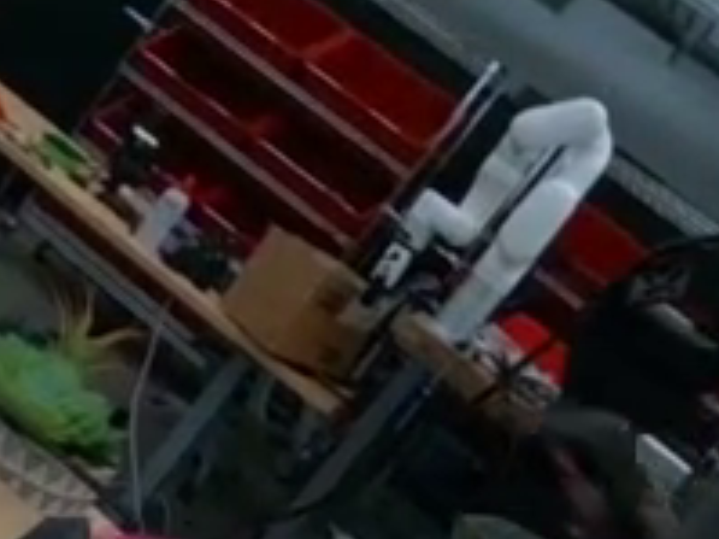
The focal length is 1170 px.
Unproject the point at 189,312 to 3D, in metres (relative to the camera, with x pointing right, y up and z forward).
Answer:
(-0.443, -0.112, 2.974)

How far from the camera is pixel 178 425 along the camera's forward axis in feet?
11.079

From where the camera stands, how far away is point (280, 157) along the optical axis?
463.9 centimetres

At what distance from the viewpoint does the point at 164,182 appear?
132.09 inches

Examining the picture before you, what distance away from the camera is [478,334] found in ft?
9.605

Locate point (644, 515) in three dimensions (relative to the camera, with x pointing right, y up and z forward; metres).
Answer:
(0.104, -0.092, 0.449)

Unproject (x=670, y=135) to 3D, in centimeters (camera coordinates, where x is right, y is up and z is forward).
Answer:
(118.4, 51.0, 487.3)

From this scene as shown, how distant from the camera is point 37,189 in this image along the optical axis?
3011 millimetres

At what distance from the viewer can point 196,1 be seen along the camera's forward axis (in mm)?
4612

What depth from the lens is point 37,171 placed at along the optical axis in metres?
3.015

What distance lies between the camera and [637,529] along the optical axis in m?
0.453

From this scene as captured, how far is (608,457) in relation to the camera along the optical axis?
0.455m
